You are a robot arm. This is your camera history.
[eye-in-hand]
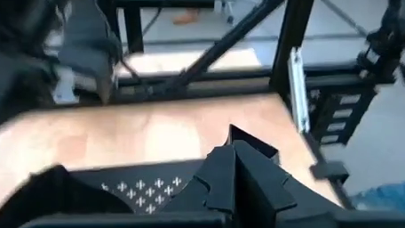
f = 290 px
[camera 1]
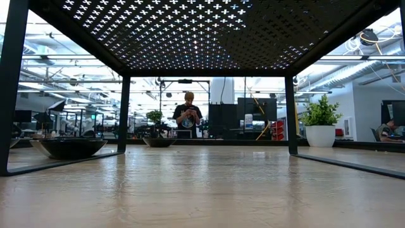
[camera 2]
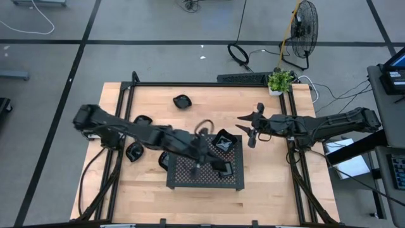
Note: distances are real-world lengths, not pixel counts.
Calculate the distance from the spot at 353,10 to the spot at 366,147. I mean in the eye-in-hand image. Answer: About 1992 millimetres
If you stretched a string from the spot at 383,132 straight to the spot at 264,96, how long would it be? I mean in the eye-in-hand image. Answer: About 1497 millimetres
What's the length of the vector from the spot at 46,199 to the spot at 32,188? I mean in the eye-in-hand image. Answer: About 14 millimetres
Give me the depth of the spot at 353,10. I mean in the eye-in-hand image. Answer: About 2998 millimetres
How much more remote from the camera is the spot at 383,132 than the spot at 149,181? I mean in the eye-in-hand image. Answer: About 1472 millimetres
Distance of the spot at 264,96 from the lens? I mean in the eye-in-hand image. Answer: About 601 millimetres
